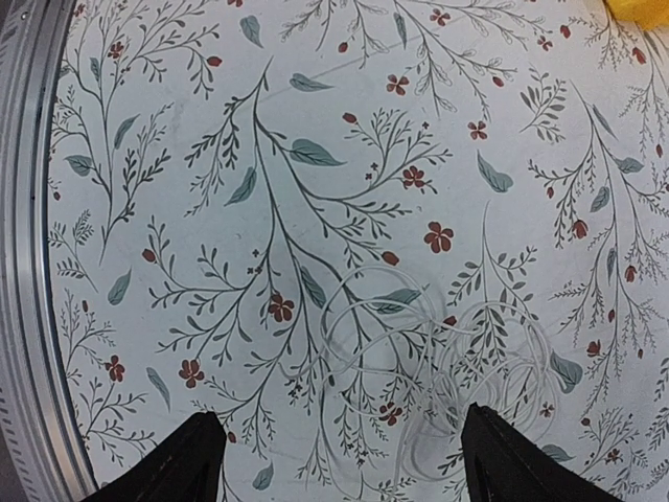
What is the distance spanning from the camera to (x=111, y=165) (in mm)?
207

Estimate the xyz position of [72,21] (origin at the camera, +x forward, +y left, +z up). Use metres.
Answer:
(0.217, 0.241, 0.208)

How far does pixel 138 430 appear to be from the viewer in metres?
0.202

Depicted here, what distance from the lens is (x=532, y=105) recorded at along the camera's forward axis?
0.187 m

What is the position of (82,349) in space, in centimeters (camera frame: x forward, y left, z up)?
(20.7, 18.5, -7.4)

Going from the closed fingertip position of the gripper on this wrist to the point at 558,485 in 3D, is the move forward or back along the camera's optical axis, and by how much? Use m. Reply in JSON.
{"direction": "back", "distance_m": 0.044}

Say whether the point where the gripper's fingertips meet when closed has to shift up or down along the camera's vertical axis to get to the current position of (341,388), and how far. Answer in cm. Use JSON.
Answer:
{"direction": "down", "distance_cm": 2.7}

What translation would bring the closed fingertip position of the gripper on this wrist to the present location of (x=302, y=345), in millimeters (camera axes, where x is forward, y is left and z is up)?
(102, 20, -2)

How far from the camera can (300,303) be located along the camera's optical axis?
0.641ft

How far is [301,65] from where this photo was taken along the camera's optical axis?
199 millimetres

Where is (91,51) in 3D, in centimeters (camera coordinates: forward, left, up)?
(21.3, 20.0, 16.1)

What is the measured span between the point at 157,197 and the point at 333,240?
11.5 centimetres

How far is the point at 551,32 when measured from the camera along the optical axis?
0.187 metres

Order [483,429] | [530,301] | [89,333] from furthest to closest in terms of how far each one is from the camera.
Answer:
1. [89,333]
2. [530,301]
3. [483,429]

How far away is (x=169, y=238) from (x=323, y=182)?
0.328 ft

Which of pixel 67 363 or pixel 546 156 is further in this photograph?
pixel 67 363

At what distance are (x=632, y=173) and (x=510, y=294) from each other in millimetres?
128

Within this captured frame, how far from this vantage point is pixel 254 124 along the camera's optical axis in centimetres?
20.0

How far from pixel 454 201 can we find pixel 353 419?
138 mm

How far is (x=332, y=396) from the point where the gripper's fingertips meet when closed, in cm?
10.5

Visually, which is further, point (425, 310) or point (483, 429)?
point (425, 310)

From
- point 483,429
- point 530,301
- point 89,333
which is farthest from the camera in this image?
point 89,333

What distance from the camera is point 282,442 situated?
19.5 centimetres

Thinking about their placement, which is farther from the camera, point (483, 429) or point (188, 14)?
point (188, 14)

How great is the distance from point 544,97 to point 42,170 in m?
0.370

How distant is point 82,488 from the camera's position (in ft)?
0.678

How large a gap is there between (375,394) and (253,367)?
0.072m
